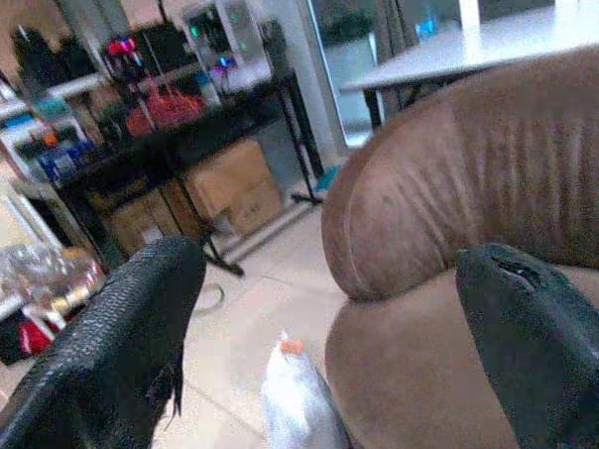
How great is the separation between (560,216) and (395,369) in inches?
16.86

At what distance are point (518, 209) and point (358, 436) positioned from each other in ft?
1.725

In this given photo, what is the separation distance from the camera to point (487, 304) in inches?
3.38

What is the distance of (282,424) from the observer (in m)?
0.711

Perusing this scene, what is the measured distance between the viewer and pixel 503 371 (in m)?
0.081

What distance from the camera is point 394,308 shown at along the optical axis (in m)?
0.817

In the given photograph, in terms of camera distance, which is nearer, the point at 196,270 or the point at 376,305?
the point at 196,270

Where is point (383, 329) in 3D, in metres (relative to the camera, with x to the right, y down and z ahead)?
(0.160, 0.201, 0.768)

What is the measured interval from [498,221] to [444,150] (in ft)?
0.600

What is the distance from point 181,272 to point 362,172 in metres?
0.786

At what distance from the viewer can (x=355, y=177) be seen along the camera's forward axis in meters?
0.849

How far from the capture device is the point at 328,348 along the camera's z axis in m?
0.821

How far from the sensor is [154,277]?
75 mm

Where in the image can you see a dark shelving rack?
(189, 141)

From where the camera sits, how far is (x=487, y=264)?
0.085 m

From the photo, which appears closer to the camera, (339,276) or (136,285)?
(136,285)

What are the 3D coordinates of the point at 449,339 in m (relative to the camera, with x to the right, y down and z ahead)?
(0.255, 0.195, 0.682)

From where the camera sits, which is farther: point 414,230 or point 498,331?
point 414,230
